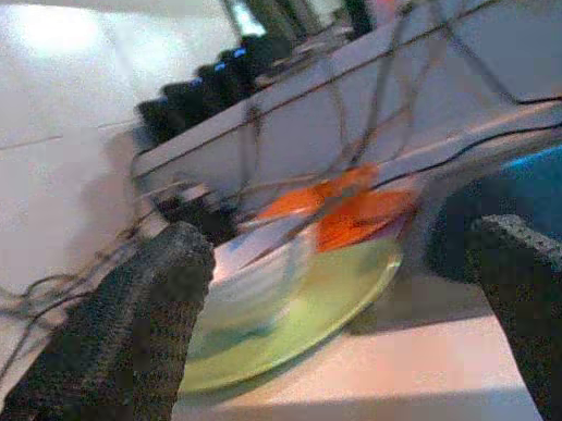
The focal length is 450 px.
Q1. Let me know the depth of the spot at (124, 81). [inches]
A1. 41.7 inches.

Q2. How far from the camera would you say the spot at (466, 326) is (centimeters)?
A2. 25.4 centimeters.

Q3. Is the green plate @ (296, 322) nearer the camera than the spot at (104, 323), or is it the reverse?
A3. The spot at (104, 323).

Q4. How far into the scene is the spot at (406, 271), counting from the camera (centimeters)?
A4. 36.5 centimeters.

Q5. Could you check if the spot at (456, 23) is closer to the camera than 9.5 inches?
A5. No.

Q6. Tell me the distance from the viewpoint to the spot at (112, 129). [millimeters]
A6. 993 millimeters.

